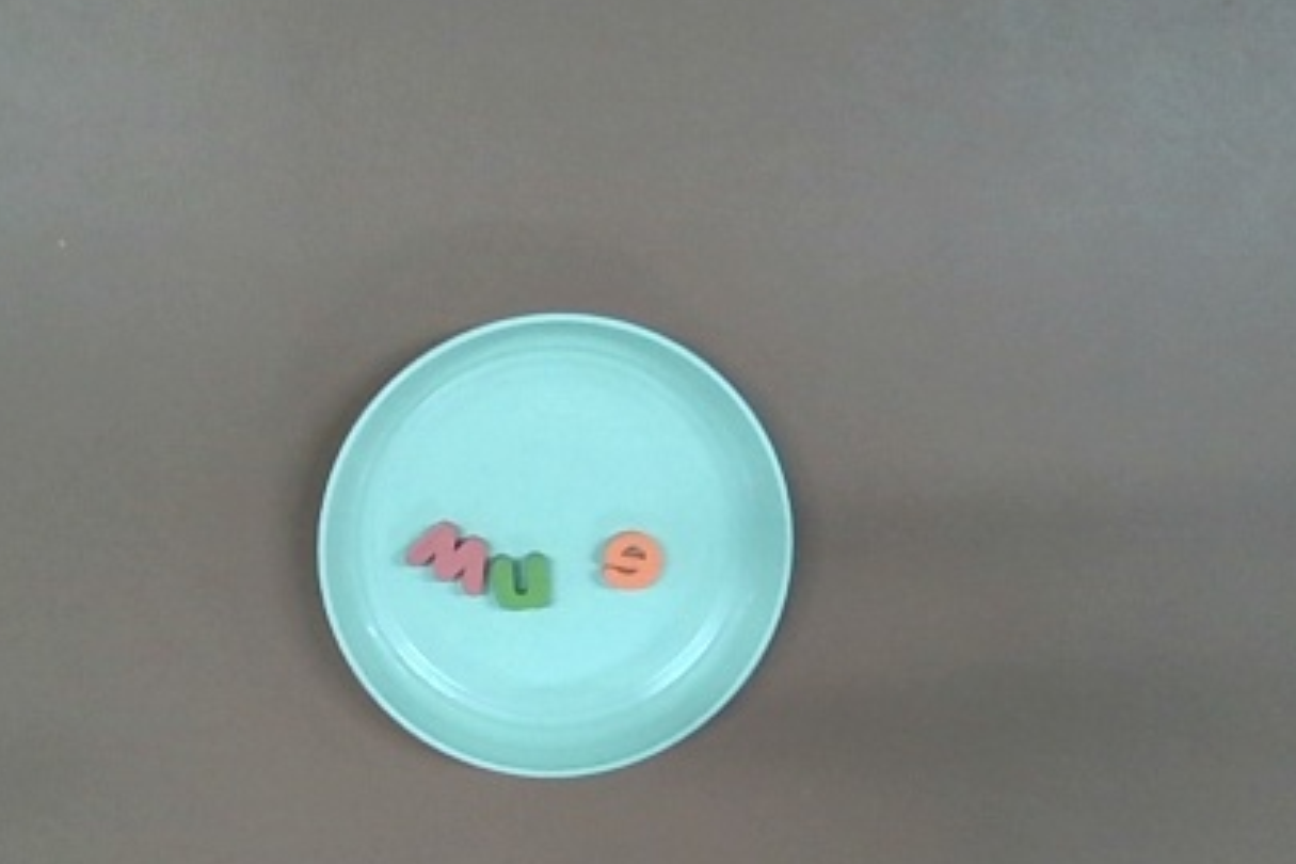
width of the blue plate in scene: 198 millimeters
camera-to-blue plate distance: 522 millimeters
